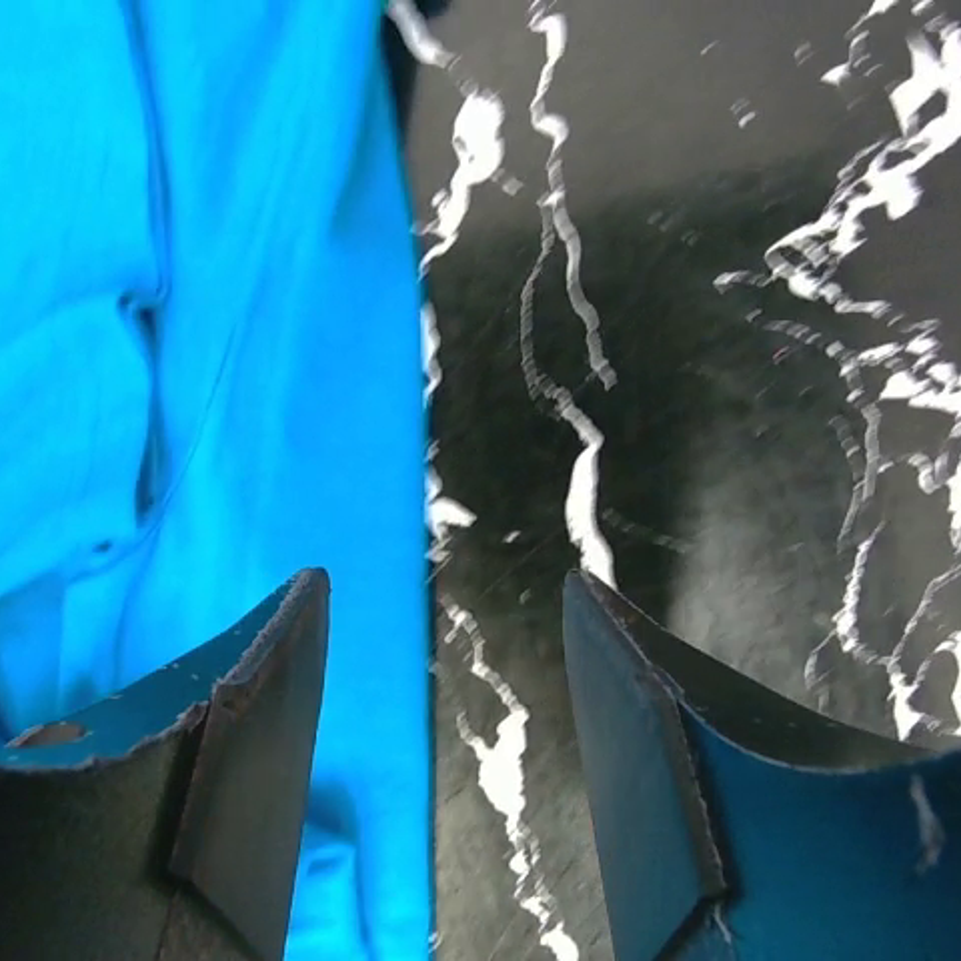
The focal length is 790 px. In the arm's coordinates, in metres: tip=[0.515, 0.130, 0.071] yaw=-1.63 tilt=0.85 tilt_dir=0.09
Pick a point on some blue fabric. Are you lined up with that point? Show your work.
Blue fabric: at (33, 175)
Where the gripper would land, going straight down: (480, 555)
Offset right in the image ≈ -0.113 m
Offset up in the image ≈ 0.099 m
Image right, in the arm's axes = (cos(yaw), sin(yaw)) = (cos(-1.63), sin(-1.63)) = (-0.059, -0.998)
Image up, in the arm's axes = (-sin(yaw), cos(yaw)) = (0.998, -0.059)
Move = offset right × image right + offset up × image up = -0.113 × (-0.059, -0.998) + 0.099 × (0.998, -0.059) = (0.105, 0.107) m
New position = tip + move = (0.515, 0.130) + (0.105, 0.107) = (0.620, 0.237) m
Length of the move = √(0.105² + 0.107²) = 0.150 m
Lined up (within 0.02 m)? 0.150 ≥ 0.02, so no
